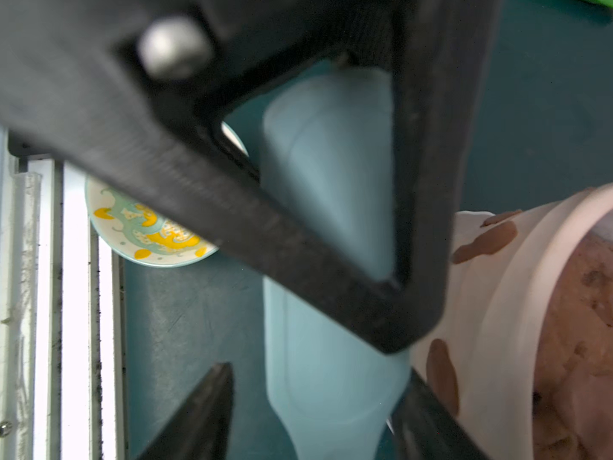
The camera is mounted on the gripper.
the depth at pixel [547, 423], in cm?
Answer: 16.1cm, roughly.
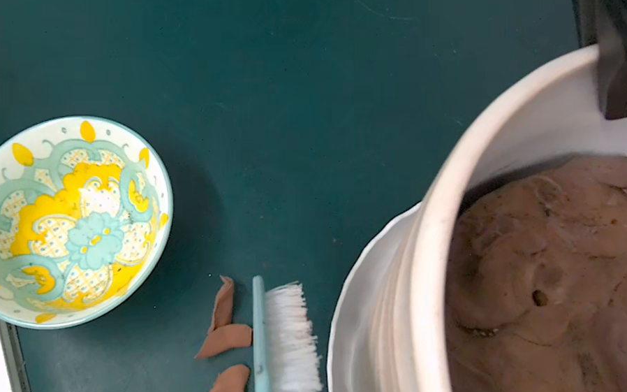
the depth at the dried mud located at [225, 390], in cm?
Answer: 27.8cm, roughly.
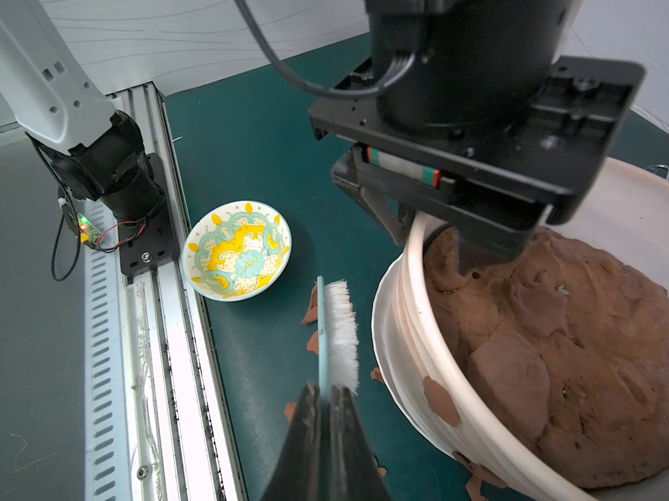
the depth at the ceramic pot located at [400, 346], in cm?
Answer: 18.3cm, roughly.
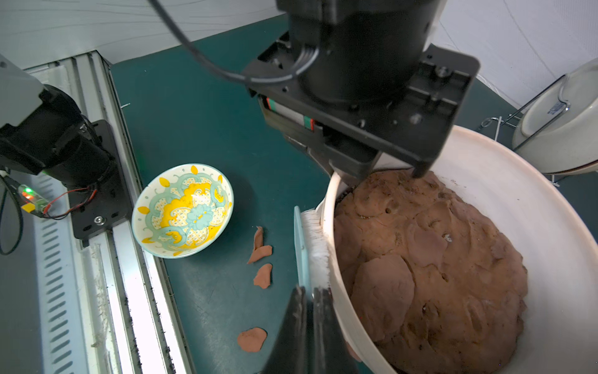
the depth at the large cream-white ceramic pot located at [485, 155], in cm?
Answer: 19.9cm, roughly.
